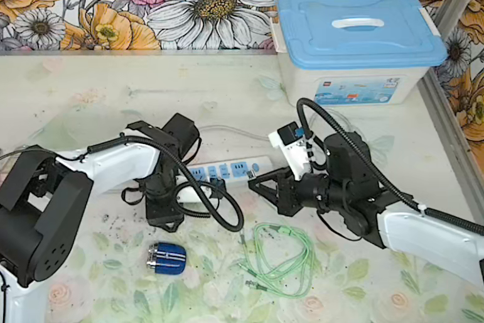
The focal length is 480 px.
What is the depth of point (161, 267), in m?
0.865
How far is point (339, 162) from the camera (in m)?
0.726
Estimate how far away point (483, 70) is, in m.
1.063
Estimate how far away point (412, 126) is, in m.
1.096
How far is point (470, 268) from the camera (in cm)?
51.3
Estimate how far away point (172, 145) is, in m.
0.740
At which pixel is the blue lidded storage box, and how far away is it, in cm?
(334, 47), 101.6 cm
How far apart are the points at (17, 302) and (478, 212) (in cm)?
90.1
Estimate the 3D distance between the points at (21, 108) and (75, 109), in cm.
13.0
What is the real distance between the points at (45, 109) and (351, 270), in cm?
73.9
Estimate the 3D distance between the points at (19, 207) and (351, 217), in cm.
45.5
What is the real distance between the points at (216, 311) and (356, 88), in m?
0.561
